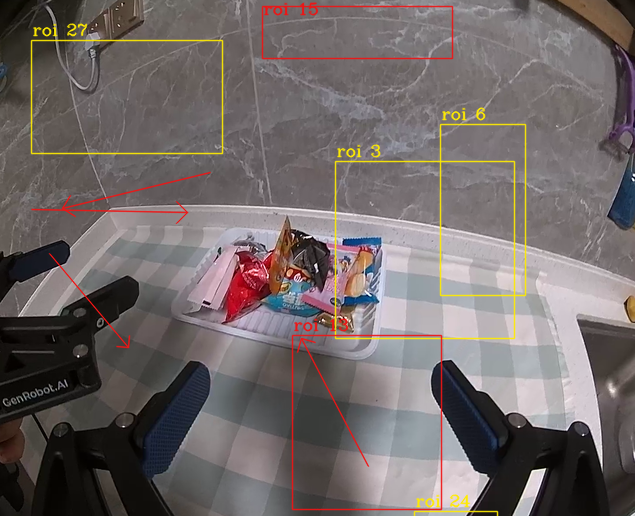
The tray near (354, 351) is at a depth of 27.2 centimeters.
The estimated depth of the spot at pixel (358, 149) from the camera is 35.0 centimeters.
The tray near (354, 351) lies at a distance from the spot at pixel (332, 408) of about 6.6 centimeters.
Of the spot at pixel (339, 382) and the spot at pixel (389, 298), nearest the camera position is the spot at pixel (339, 382).
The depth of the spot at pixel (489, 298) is 35.1 centimeters.
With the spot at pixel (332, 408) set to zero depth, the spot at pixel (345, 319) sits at 6.4 centimeters.
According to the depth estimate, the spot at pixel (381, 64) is 26.3 centimeters from the camera.
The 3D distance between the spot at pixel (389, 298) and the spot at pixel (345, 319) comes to 8.4 centimeters.
